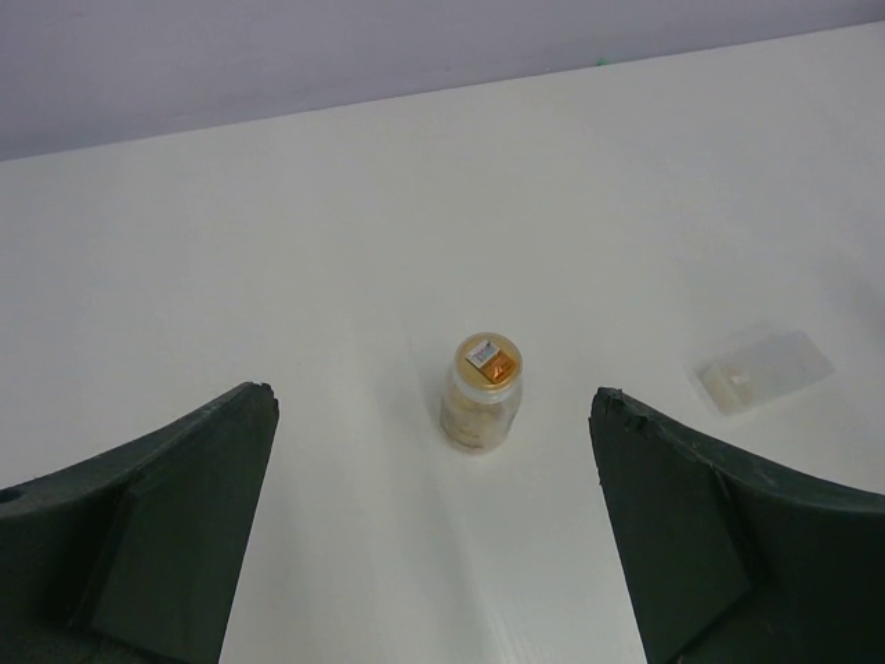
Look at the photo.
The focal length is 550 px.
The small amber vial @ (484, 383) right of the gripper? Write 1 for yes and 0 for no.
1
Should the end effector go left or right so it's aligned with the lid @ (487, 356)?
right
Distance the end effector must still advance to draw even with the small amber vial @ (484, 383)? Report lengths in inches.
around 4 in
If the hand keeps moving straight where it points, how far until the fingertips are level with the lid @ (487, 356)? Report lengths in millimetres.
around 107 mm
